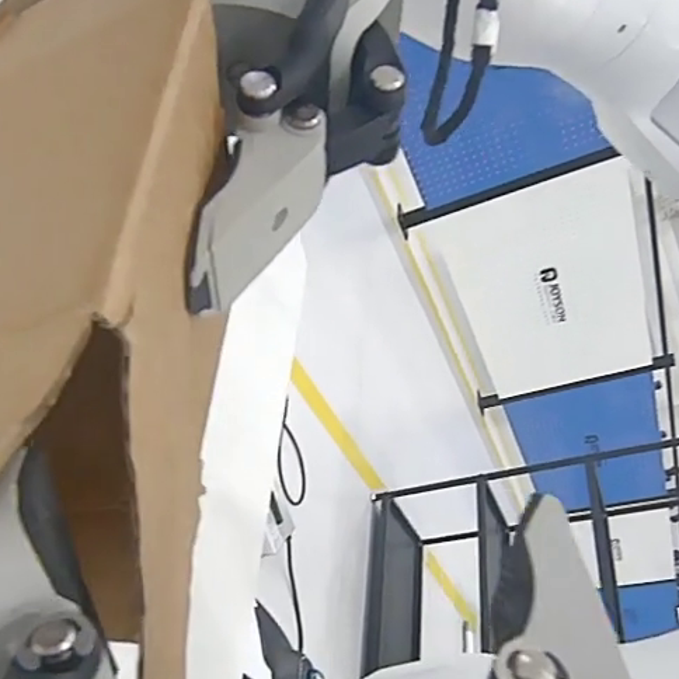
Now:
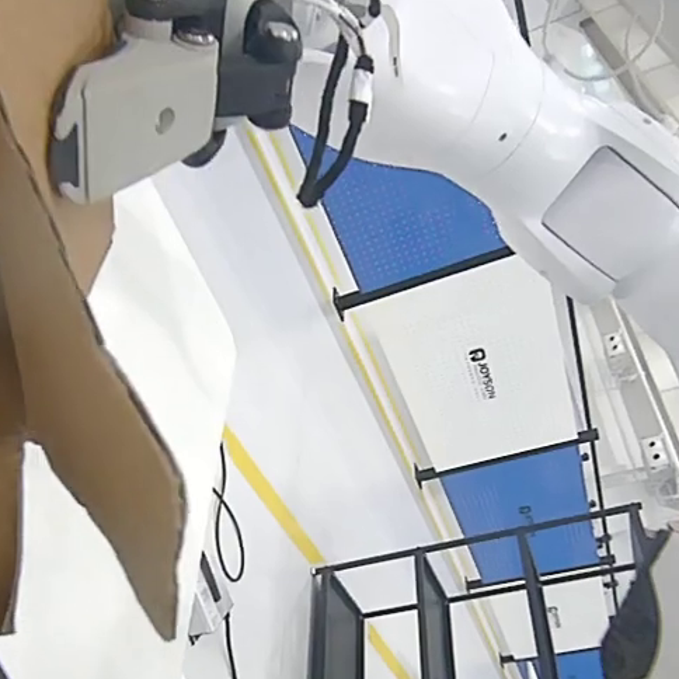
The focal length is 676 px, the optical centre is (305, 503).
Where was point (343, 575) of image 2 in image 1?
[402, 502]
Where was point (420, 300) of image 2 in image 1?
[488, 217]
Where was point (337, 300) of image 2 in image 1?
[402, 218]
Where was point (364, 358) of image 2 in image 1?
[428, 279]
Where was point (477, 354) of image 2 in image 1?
[548, 274]
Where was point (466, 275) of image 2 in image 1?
[538, 189]
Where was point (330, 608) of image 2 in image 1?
[389, 533]
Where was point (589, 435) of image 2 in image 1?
[665, 361]
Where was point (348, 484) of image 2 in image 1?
[409, 411]
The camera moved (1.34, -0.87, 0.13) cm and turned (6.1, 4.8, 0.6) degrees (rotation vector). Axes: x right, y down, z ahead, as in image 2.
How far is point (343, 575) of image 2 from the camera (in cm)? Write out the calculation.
Match in image 1: (402, 502)
Lens distortion: small
Corrected for the turn = (402, 502) rotated by (-6.1, -4.8, -0.6) degrees = (345, 573)
Shift in x = 345 - 343 = 2 px, too small to triangulate
Estimated depth: about 260.9 cm
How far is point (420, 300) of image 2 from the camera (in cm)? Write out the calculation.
Match in image 1: (488, 217)
Lens distortion: small
Corrected for the turn = (488, 217) rotated by (-6.1, -4.8, -0.6) degrees = (420, 301)
Shift in y = 301 - 300 = 1 px, too small to triangulate
Estimated depth: about 345.4 cm
